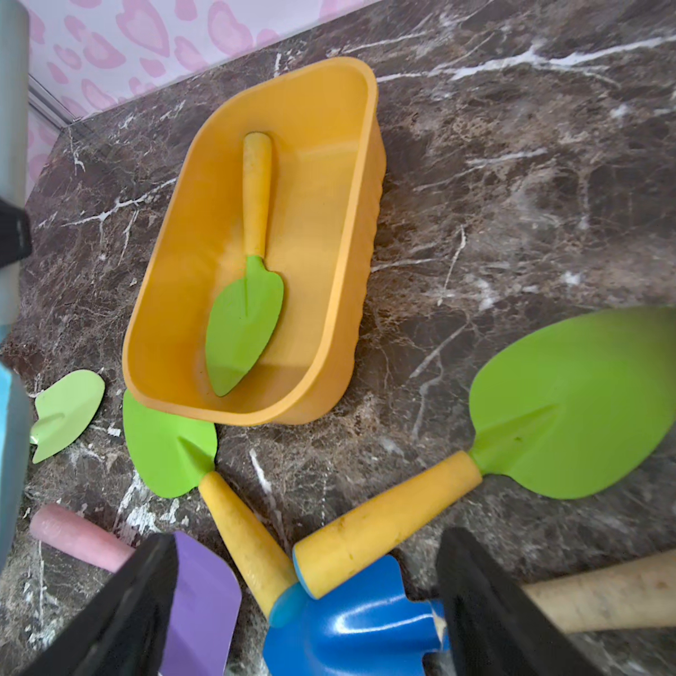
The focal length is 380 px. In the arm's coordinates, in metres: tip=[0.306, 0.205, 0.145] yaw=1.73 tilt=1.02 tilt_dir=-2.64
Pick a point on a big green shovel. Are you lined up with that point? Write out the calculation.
Big green shovel: at (576, 400)
Going straight down, the gripper lands at: (420, 551)
Offset right in the picture ~ 0.085 m
Offset up in the picture ~ 0.062 m
Picture right, in the arm's axes = (cos(yaw), sin(yaw)) = (cos(1.73), sin(1.73)) = (-0.159, 0.987)
Picture up, in the arm's axes = (-sin(yaw), cos(yaw)) = (-0.987, -0.159)
Move = offset right * picture right + offset up * picture up = 0.085 * (-0.159, 0.987) + 0.062 * (-0.987, -0.159) = (-0.075, 0.074) m
New position = tip + move = (0.306, 0.205) + (-0.075, 0.074) = (0.231, 0.279) m
Distance to move = sqrt((-0.075)**2 + 0.074**2) = 0.105 m
Lined up (within 0.02 m)? 0.105 >= 0.02, so no
